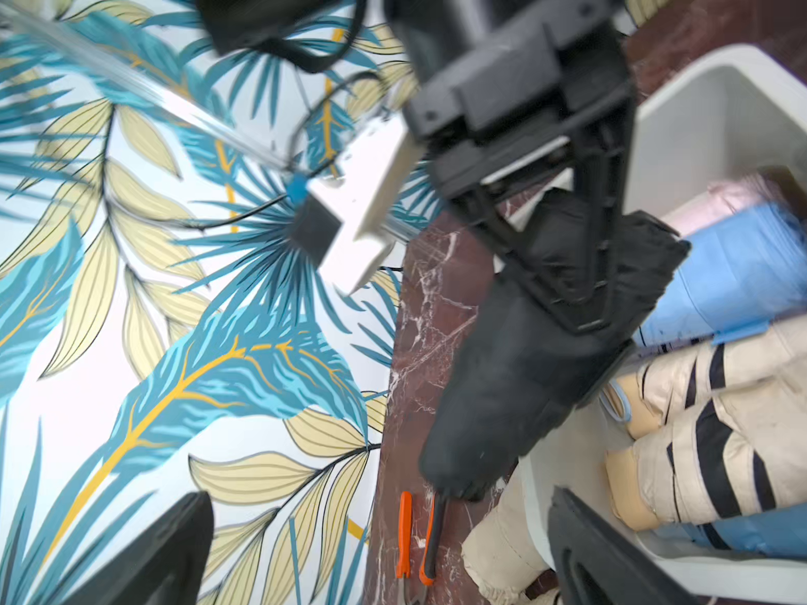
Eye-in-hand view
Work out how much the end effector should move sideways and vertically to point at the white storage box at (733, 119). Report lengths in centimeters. 27 centimetres right, 9 centimetres up
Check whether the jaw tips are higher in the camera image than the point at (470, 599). yes
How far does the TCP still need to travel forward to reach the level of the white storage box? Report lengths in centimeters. 23 centimetres
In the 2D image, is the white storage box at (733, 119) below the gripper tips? no
